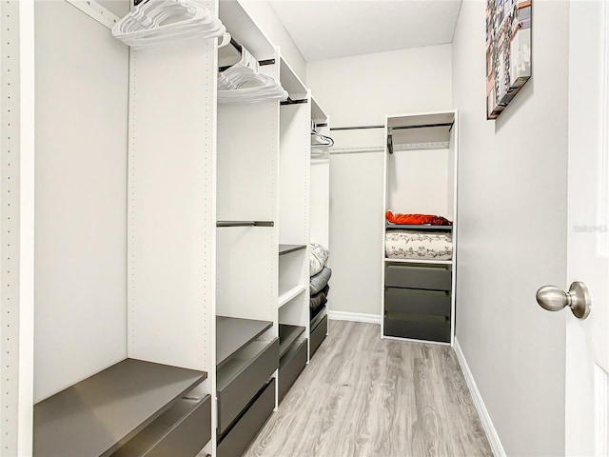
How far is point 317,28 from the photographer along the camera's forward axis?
3.12m

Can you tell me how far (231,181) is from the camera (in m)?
2.00

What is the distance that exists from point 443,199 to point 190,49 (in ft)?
8.94

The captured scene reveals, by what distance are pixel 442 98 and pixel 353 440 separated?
9.82 ft

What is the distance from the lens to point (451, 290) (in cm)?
286

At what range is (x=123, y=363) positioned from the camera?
142cm

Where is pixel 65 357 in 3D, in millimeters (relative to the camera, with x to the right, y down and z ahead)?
(-825, 445, 1222)

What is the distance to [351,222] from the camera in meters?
3.62

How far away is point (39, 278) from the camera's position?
1.13m

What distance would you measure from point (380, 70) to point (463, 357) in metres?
2.71

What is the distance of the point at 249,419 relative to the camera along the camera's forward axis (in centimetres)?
160

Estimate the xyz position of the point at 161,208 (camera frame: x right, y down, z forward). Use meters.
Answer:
(-0.56, -0.08, 1.38)

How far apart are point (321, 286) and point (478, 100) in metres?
1.65

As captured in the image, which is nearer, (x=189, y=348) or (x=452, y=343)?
(x=189, y=348)

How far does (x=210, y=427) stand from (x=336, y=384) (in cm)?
111

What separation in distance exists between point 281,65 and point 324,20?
1.31 meters

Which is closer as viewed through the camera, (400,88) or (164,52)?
(164,52)

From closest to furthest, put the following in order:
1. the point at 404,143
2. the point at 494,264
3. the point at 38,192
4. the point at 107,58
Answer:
the point at 38,192 → the point at 107,58 → the point at 494,264 → the point at 404,143

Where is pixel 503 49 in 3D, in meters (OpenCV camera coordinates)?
(0.79, -0.71, 1.41)

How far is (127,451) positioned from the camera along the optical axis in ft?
3.51

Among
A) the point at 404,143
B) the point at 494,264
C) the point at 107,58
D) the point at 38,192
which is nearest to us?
the point at 38,192

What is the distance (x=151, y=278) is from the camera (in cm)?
142

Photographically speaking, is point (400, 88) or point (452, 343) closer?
point (452, 343)
